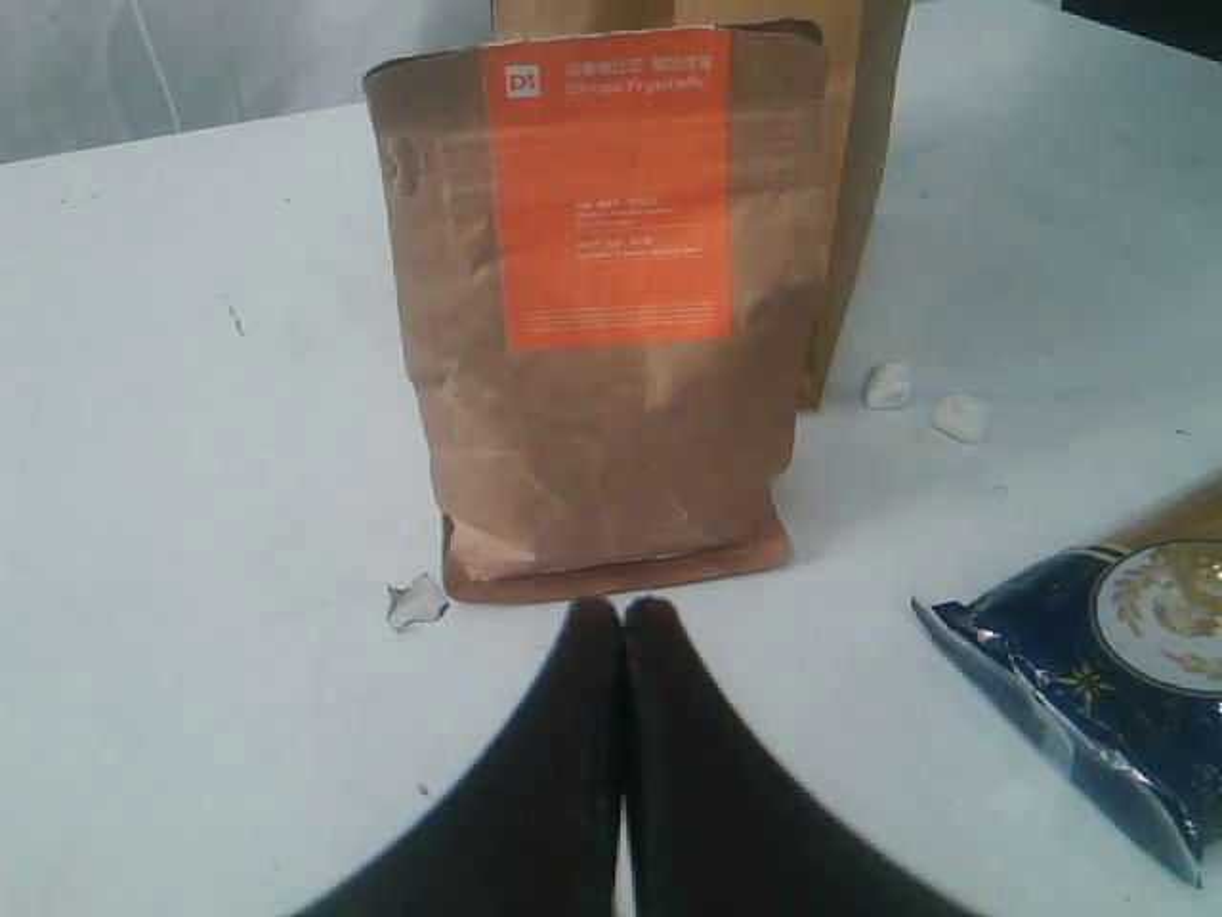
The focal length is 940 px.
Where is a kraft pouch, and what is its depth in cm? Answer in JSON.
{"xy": [613, 306], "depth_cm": 25.7}
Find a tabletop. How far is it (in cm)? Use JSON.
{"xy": [191, 478], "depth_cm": 36.5}
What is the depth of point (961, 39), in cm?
71.5
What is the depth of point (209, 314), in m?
0.45
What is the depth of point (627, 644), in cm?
10.2
